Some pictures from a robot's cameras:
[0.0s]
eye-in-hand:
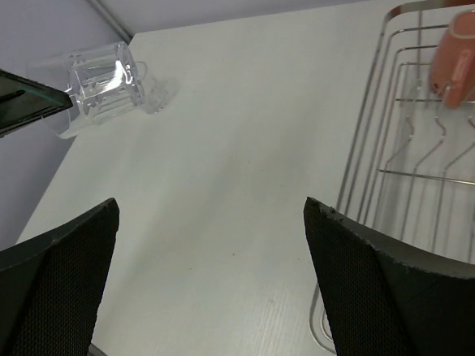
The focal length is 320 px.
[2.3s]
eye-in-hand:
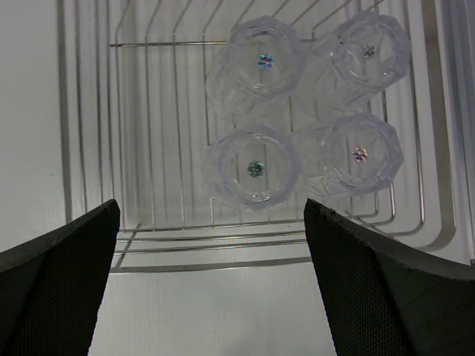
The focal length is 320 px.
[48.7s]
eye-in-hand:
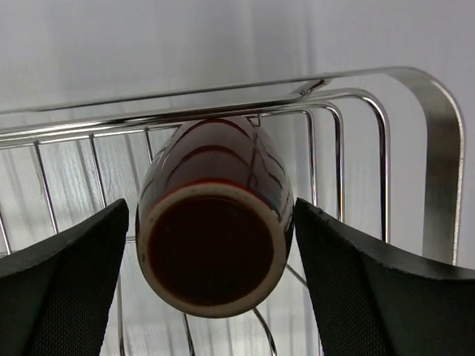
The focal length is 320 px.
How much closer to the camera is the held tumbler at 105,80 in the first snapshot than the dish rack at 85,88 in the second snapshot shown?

6.0cm.

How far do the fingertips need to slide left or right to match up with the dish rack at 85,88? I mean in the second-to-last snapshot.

13.8cm to the left.

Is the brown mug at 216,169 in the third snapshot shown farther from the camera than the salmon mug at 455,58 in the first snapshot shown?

No.

